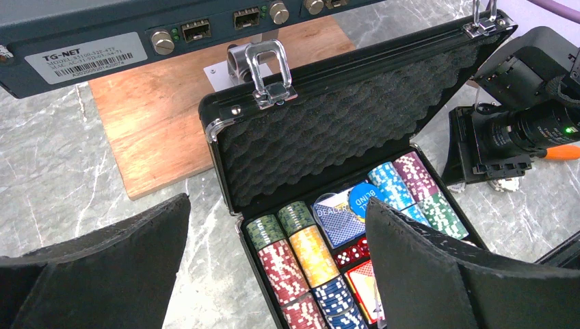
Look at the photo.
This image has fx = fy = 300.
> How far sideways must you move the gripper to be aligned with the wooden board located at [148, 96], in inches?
Roughly 8.5in left for the wooden board located at [148, 96].
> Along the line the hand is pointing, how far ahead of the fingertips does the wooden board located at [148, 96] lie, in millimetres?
About 291mm along the axis.
